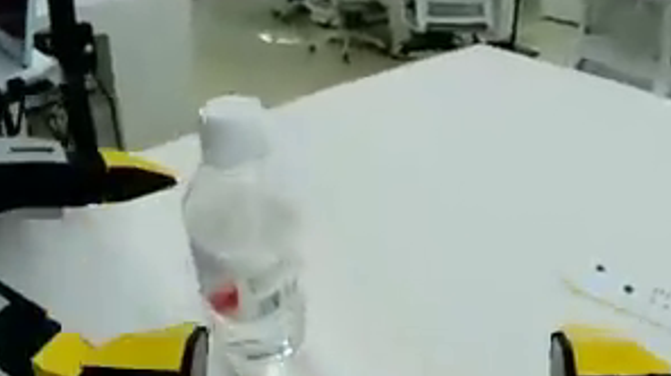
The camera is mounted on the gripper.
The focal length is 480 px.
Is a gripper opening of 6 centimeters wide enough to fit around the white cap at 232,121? yes
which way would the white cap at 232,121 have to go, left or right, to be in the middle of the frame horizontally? right
